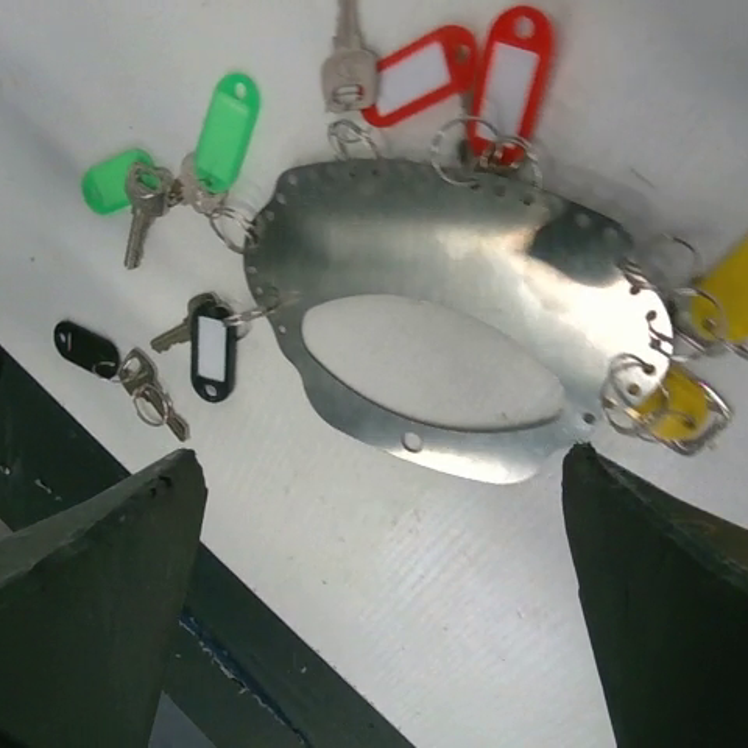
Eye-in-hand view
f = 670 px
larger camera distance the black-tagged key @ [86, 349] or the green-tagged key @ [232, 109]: black-tagged key
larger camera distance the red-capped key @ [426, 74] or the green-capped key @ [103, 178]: green-capped key
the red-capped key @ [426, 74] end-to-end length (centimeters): 3.9
